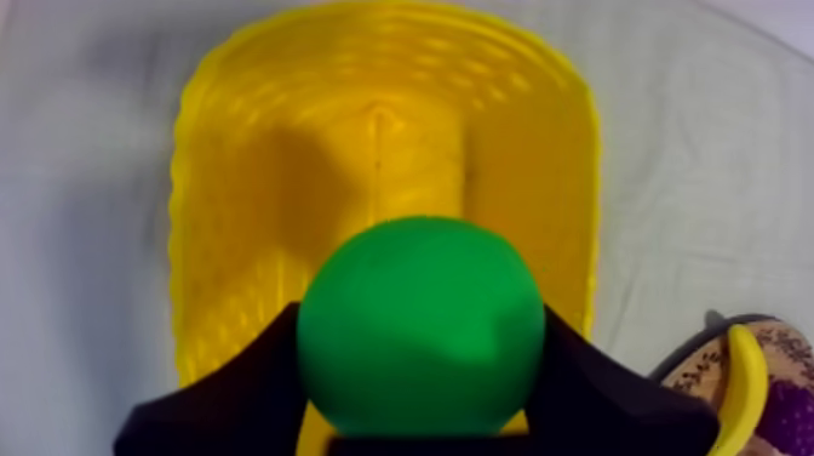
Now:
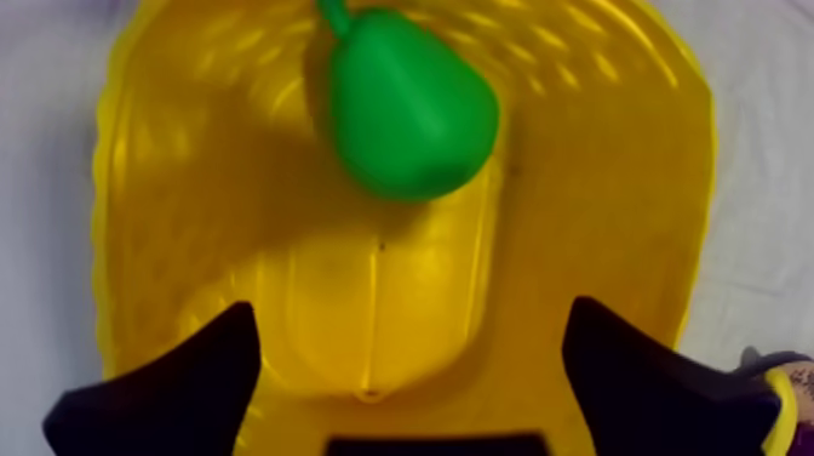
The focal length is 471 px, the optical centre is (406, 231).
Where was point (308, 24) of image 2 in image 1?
[306, 75]
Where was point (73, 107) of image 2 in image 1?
[129, 147]
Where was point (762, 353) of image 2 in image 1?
[725, 316]
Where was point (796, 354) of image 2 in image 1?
[761, 315]
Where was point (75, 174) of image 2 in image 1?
[133, 198]
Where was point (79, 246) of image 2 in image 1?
[136, 256]
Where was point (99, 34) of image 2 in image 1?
[148, 91]
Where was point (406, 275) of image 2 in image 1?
hidden
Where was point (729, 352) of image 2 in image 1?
[691, 315]
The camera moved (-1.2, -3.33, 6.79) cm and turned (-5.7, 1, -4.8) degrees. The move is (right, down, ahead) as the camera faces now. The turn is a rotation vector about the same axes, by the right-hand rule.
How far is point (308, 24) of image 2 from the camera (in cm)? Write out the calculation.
Same point in image 1: (306, 75)
Lens distortion: too large to triangulate
Depth by eye ≈ 15.6 cm
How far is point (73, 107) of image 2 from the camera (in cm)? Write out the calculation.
Same point in image 1: (129, 147)
Lens distortion: too large to triangulate
Depth by eye ≈ 18.4 cm
